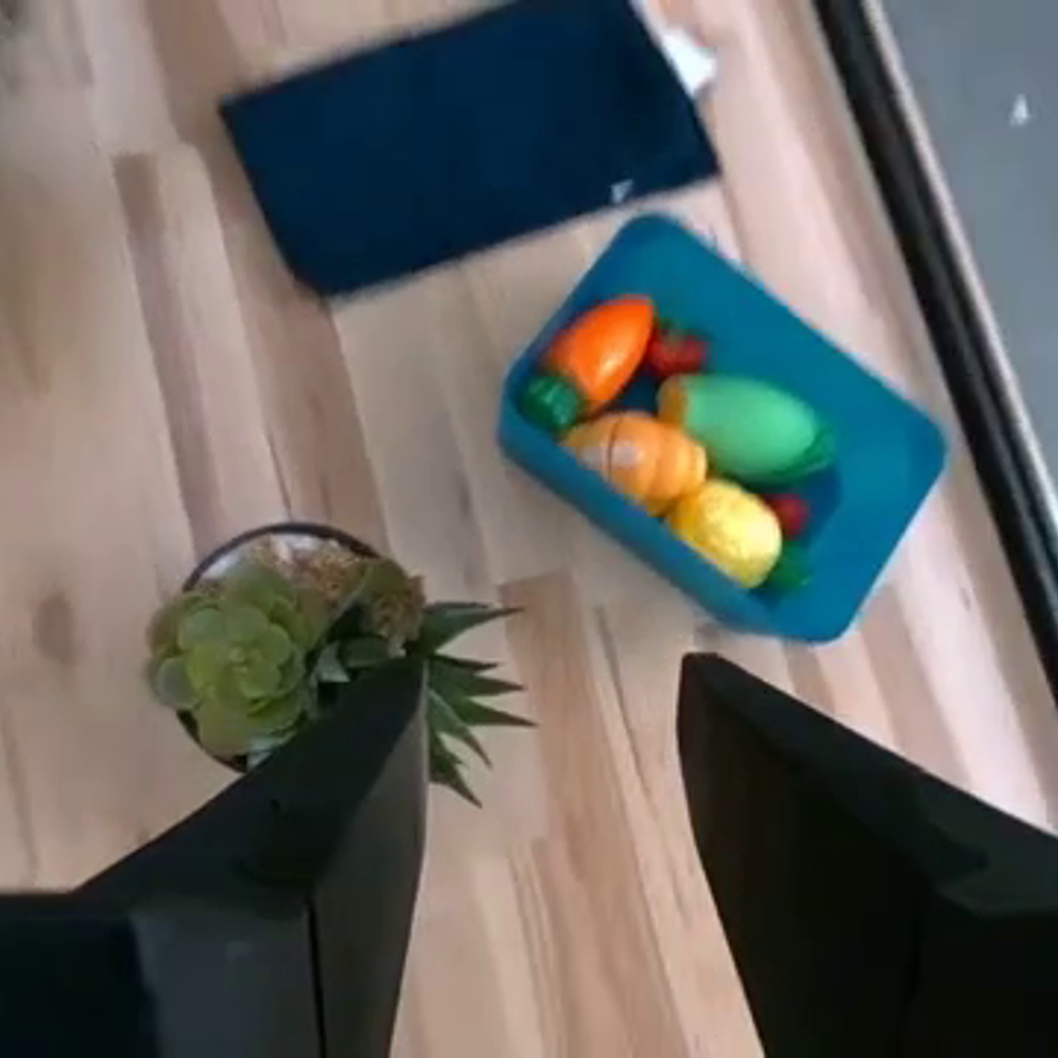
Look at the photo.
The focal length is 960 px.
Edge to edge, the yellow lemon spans 5.1 centimeters.
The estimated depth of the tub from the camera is 46.9 centimeters.
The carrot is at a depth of 45.4 centimeters.
